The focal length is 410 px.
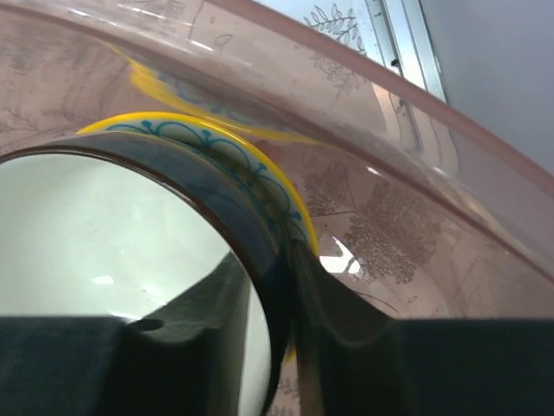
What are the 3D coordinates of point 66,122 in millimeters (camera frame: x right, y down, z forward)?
(-114, -46, 216)

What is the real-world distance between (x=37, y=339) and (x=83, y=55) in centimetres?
21.6

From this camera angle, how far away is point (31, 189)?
12.7 cm

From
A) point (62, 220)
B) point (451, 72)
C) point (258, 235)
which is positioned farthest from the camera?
point (451, 72)

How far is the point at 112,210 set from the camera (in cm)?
14.3

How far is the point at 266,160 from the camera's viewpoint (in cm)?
14.2

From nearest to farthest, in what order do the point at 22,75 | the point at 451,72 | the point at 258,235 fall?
1. the point at 258,235
2. the point at 22,75
3. the point at 451,72

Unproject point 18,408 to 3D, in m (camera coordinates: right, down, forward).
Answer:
(-0.020, 0.015, 0.030)

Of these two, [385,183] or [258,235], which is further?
[385,183]

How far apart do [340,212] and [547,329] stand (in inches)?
7.44

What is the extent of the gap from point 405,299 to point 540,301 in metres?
0.077

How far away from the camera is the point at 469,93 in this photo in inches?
9.13

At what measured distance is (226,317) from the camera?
0.264 ft

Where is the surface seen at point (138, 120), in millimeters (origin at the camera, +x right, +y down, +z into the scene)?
(-49, -31, 143)

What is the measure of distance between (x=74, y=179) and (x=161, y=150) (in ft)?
0.150

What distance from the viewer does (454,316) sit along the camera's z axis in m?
0.232

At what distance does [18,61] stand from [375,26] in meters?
0.195

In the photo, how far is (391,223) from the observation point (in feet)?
0.733

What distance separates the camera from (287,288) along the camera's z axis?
0.122 metres

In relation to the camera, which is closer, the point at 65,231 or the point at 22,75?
the point at 65,231

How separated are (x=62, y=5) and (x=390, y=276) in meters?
0.228

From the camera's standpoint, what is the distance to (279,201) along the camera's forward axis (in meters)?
0.145
